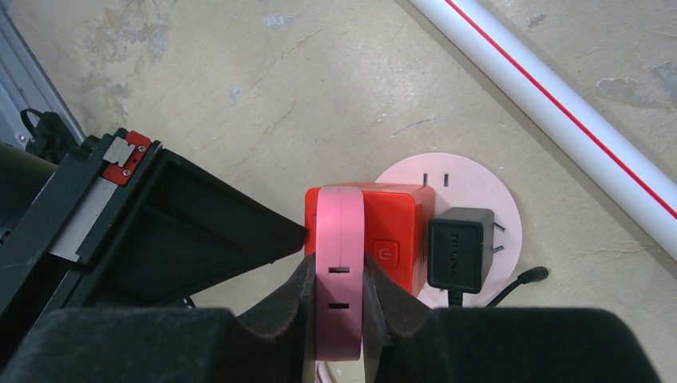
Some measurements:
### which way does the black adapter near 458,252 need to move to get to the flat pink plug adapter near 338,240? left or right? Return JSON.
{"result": "left"}

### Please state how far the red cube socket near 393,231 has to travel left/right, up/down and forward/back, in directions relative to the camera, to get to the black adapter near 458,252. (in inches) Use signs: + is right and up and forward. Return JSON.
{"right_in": 1.2, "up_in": -0.4, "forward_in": 0.3}

